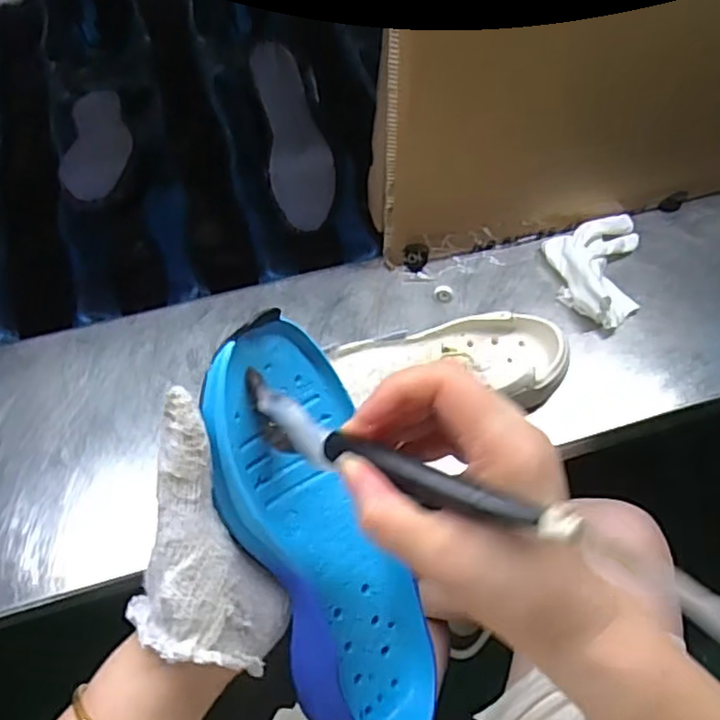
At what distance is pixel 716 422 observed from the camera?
3.635 feet

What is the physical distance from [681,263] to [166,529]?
58.5 cm

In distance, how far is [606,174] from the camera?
0.640 meters

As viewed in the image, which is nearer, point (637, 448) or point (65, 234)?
point (65, 234)

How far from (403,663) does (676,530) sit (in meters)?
0.975

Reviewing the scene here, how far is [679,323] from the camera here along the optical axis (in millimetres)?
634

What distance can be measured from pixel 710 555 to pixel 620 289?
736 millimetres

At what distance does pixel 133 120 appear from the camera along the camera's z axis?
810mm

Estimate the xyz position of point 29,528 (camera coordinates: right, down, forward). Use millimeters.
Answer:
(-261, 133, 520)

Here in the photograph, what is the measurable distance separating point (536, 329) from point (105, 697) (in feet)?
1.425

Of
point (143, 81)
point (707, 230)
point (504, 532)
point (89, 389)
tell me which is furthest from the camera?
point (143, 81)

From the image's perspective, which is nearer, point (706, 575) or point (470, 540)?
point (470, 540)

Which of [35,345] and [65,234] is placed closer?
[35,345]

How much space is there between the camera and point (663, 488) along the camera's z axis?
117.5 centimetres

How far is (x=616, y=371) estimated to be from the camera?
0.607 m

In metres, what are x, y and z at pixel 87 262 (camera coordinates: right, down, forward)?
(-0.283, -0.101, 0.685)

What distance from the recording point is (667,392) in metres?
0.595

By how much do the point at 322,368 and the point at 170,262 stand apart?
1.386 feet

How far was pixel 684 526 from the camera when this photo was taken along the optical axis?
3.811 ft

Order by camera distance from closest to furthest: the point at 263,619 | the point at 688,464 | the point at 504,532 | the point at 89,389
the point at 504,532
the point at 263,619
the point at 89,389
the point at 688,464

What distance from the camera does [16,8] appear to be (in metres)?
1.064

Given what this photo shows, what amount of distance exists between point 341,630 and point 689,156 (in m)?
0.583

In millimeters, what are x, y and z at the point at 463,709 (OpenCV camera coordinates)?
(85, 287, 541)
